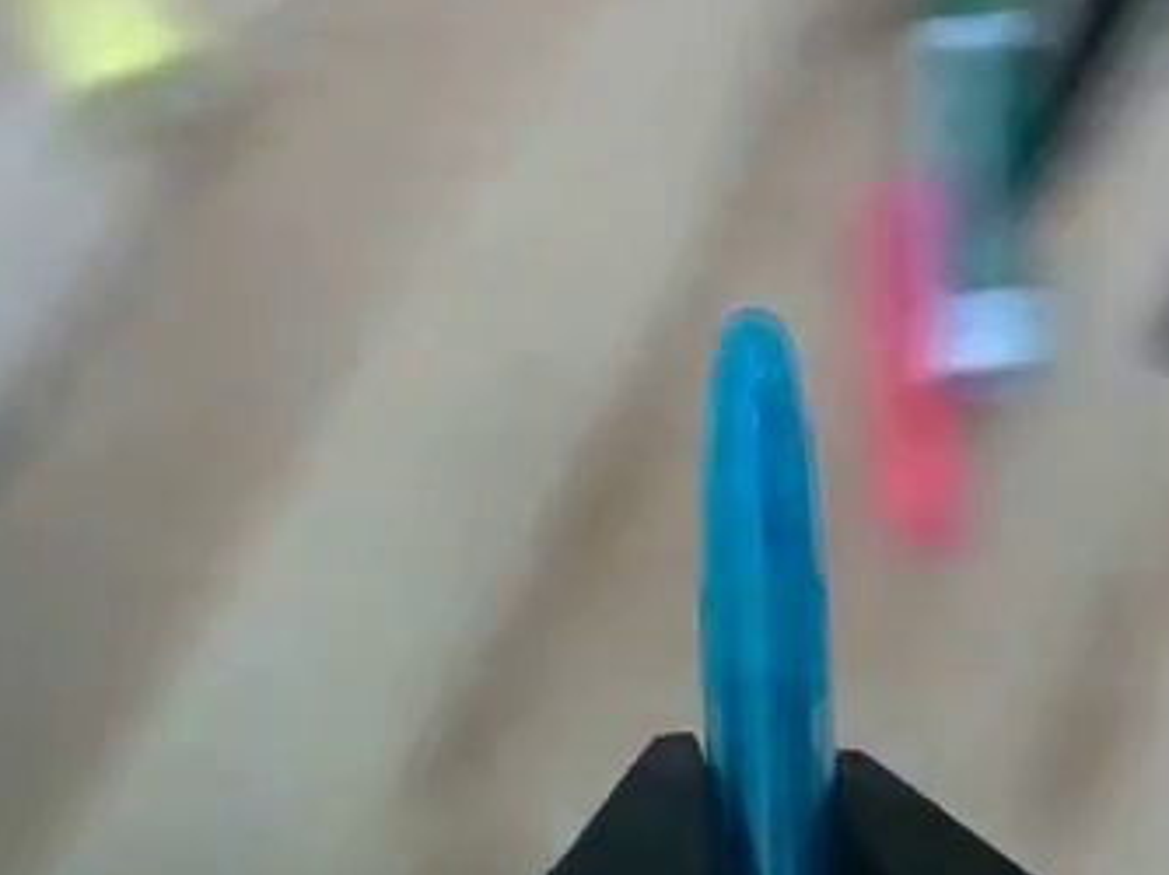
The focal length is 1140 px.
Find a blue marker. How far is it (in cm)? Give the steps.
Pixel: (771, 740)
Endpoints: (710, 759), (832, 753)
Span in pixels = √((832 − 710)² + (759 − 753)²) = 122 px
True span ≈ 1.1 cm
Distance = focal length × true span / span in pixels = 1140 × 1.1 / 122 = 10.3 cm
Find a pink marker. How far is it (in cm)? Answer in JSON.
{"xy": [918, 463], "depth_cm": 24.1}
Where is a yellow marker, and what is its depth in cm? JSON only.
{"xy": [99, 29], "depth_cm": 20.8}
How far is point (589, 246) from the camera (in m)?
0.238
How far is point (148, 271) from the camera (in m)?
0.214
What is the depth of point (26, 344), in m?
0.205
